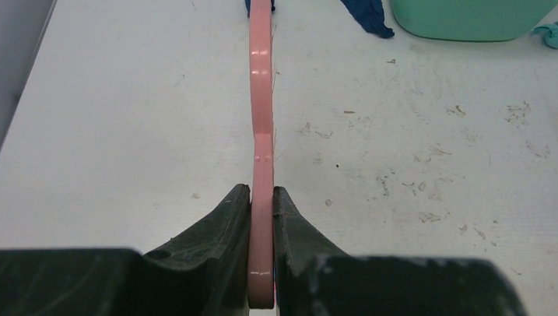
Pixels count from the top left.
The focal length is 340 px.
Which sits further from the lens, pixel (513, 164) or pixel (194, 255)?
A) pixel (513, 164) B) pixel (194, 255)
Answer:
A
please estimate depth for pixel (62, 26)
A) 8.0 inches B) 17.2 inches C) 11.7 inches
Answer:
B
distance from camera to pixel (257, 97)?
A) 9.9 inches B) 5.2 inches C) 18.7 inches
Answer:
B
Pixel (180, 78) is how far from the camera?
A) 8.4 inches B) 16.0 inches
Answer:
B
